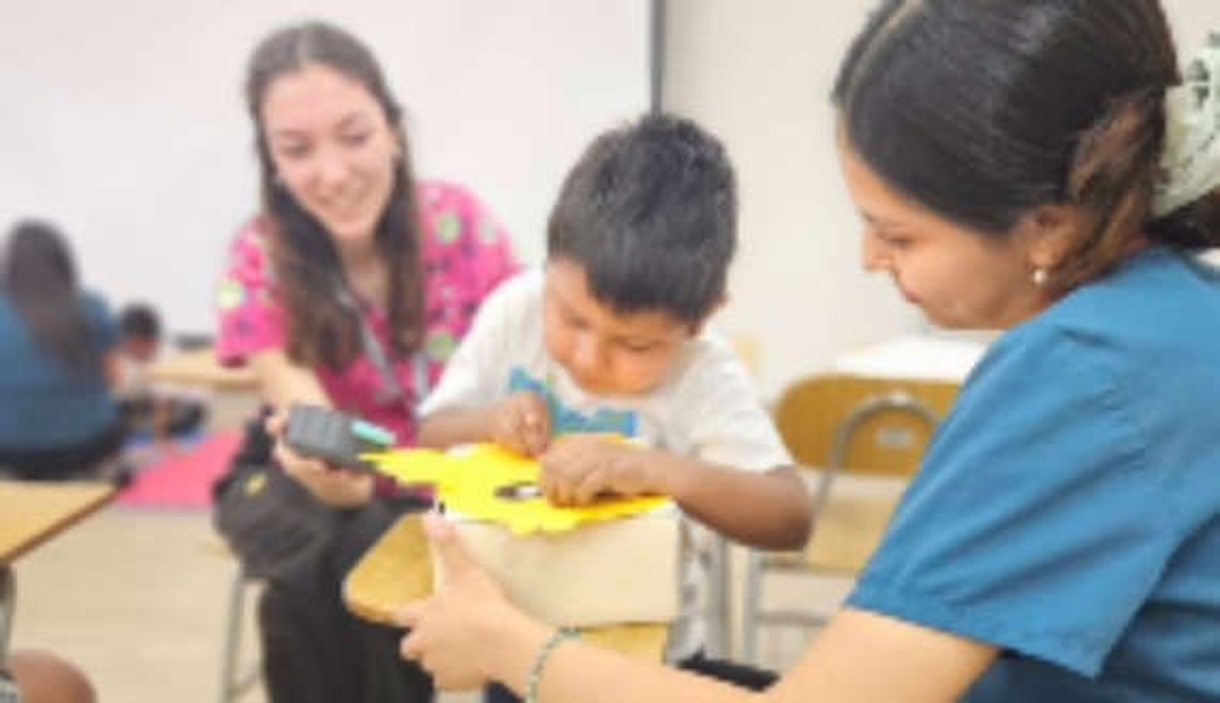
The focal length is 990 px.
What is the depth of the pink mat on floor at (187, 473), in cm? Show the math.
Edge pixels: (117, 501), (242, 437)
True span ≈ 40.6 cm
Apparent span = √((242 - 117)² + (501 - 437)²) = 140 px
Distance = focal length · true span / apparent span = 990 · 40.6 / 140 = 287.1 cm
